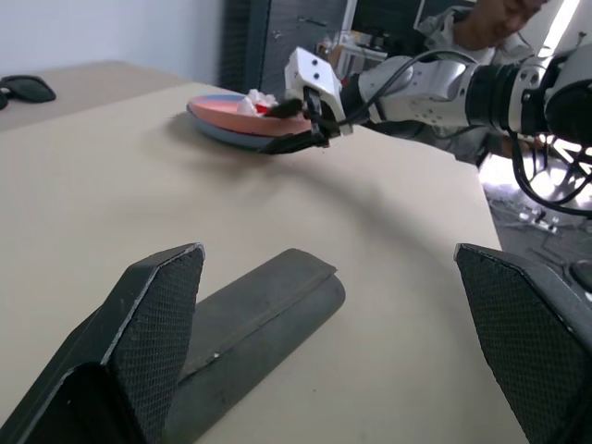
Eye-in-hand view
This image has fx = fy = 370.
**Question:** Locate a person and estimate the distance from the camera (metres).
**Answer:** <481, 18>, 0.948 metres

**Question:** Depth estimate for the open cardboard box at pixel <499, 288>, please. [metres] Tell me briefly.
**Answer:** I don't see the open cardboard box anywhere in the frame.

